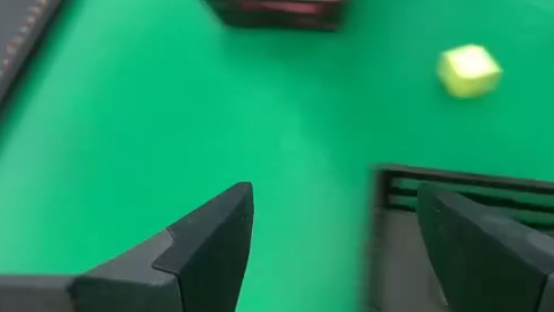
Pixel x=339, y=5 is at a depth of 0.333 m.
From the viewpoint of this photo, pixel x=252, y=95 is 0.358 m away.
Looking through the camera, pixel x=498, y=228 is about 0.073 m away.
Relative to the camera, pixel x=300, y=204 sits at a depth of 0.301 m.
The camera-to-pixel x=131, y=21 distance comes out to 0.430 m.
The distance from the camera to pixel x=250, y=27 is 0.396 m.
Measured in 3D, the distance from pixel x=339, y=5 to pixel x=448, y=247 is 0.296 m.
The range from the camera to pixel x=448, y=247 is 0.086 m.
